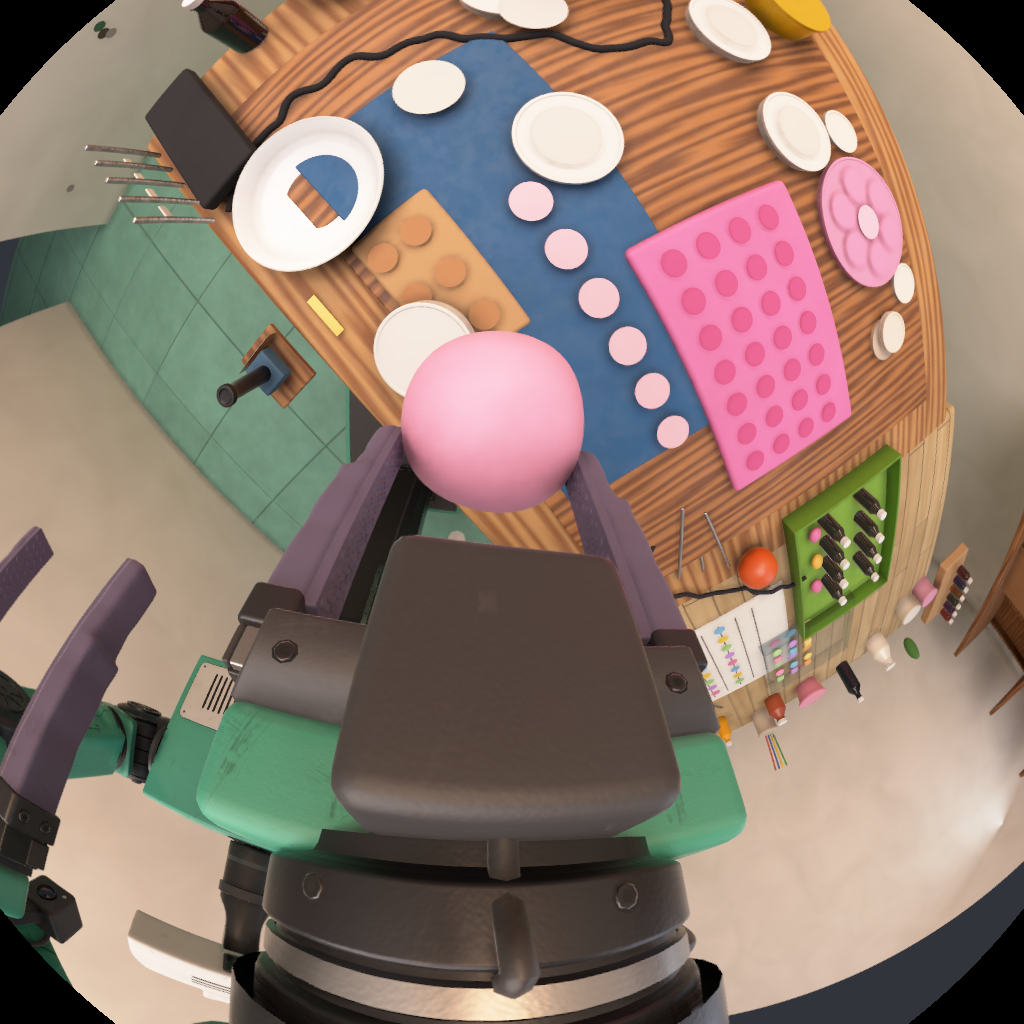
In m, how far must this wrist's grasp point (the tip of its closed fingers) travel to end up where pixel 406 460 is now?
1.09

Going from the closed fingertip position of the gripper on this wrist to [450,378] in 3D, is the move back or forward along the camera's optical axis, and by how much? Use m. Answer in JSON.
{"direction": "back", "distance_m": 0.035}

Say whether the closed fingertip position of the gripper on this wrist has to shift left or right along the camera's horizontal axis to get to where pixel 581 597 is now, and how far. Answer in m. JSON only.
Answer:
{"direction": "right", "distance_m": 0.019}

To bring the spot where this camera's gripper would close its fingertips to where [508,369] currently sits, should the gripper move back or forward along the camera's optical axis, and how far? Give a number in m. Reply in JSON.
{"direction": "back", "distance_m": 0.037}

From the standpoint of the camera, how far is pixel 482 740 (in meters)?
0.03

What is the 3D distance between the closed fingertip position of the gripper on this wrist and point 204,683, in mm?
467

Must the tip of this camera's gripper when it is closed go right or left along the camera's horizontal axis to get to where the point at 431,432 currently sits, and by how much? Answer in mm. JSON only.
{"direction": "left", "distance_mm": 18}

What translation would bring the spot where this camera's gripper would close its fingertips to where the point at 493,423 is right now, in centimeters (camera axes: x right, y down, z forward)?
(0.5, -0.6, -3.5)

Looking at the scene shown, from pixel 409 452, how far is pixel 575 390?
69 millimetres

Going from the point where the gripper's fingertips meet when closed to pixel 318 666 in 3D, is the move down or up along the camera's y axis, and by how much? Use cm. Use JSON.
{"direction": "down", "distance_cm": 4.9}

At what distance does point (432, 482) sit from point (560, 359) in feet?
0.23

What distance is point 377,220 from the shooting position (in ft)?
1.38

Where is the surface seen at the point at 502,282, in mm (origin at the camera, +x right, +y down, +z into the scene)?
(-13, -323, 485)

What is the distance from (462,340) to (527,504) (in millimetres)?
70

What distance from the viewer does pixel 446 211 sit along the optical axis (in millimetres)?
422

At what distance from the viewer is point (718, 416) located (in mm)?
594

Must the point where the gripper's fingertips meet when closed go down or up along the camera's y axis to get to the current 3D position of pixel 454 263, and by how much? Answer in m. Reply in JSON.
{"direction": "up", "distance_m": 0.317}

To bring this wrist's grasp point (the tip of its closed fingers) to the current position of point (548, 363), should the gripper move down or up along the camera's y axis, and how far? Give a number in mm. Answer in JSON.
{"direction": "up", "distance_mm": 30}

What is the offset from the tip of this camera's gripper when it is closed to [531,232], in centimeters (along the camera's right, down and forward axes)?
(3.8, -36.3, 27.8)

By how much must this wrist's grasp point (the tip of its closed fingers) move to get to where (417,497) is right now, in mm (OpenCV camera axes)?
(-257, -16, 918)
